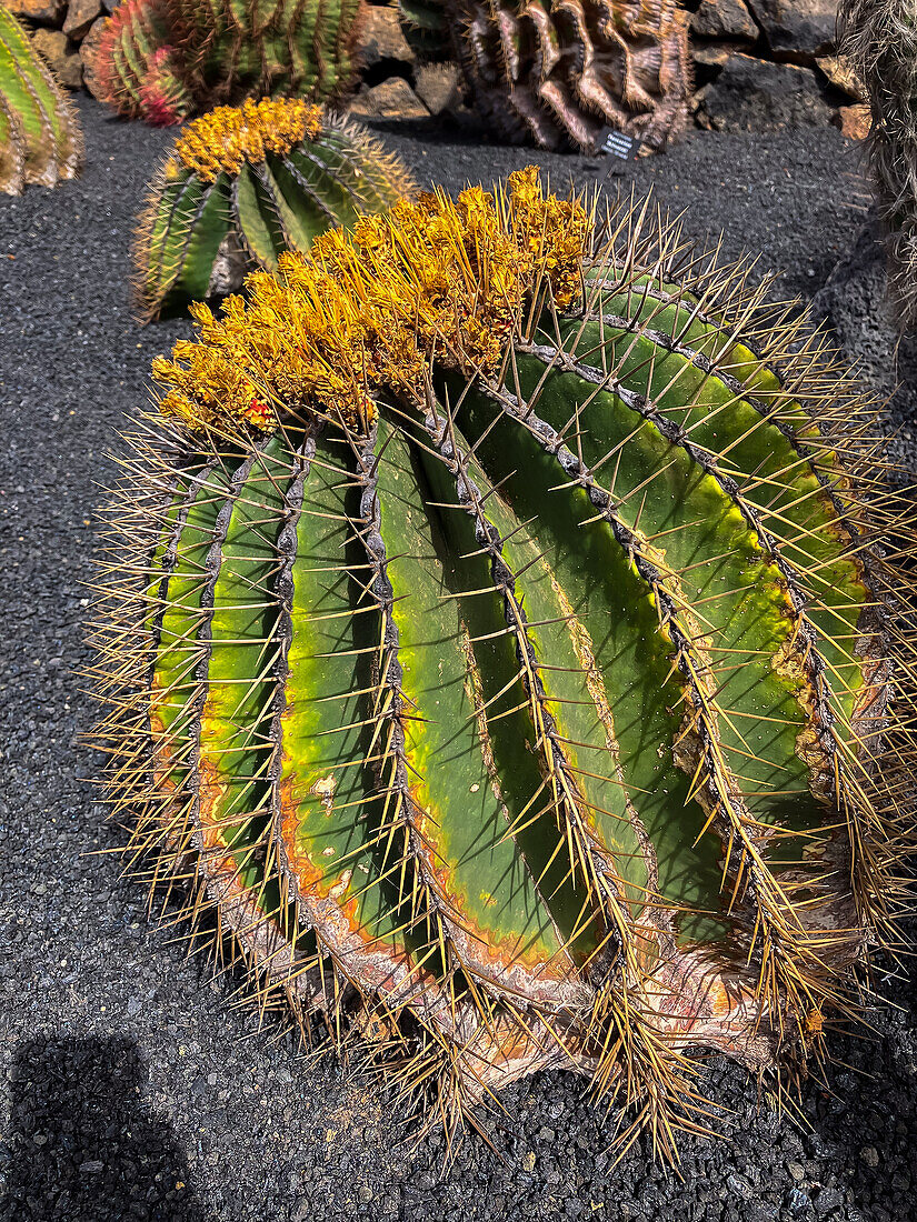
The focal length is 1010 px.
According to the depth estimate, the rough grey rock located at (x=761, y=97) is 193.6cm from the camera.
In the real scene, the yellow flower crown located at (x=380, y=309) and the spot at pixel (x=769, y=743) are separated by 40.2cm, point to point.
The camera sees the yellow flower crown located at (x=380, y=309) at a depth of 70.3cm.
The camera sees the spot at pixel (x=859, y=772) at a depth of 68.6cm.
